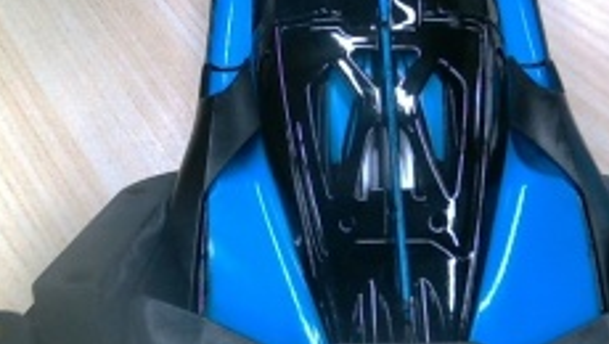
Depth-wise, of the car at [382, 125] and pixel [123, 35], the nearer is the car at [382, 125].
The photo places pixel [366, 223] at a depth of 0.070 metres.
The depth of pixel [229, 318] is 0.066 metres.
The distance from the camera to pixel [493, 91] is 0.081 metres.
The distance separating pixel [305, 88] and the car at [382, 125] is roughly 0.012 metres.
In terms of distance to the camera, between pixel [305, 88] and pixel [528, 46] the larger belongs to pixel [528, 46].
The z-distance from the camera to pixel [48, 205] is 0.117 metres.
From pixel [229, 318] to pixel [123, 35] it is 0.095 metres.
